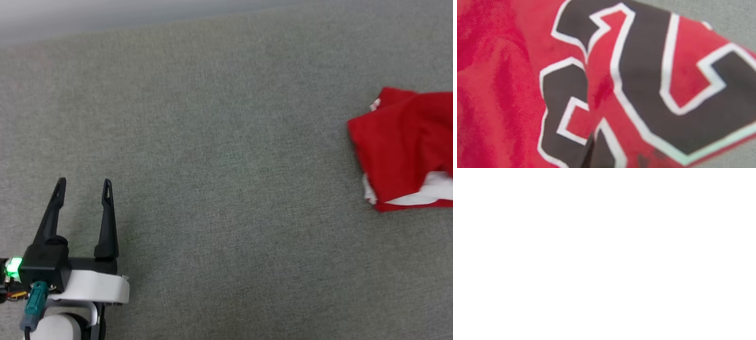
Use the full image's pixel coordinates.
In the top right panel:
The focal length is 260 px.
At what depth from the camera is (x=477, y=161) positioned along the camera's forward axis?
0.126 meters

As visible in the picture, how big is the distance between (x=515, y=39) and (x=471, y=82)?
0.030 metres

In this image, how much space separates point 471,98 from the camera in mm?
127

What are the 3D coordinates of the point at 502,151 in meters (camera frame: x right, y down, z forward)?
(-0.051, 0.033, 0.127)

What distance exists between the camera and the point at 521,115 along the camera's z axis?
0.135 m

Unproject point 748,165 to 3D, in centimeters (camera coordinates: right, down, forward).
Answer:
(13.0, 7.3, 22.8)

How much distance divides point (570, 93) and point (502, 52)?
0.050 metres

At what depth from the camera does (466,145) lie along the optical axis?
127mm

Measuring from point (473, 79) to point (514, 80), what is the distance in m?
0.019

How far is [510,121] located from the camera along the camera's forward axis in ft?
0.430

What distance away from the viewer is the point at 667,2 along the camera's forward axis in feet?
0.857

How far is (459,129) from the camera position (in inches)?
5.03

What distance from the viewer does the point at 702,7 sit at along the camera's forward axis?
10.67 inches

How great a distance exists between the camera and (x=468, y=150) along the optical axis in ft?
0.417

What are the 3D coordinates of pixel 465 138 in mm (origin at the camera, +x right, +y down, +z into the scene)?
(-69, 27, 127)
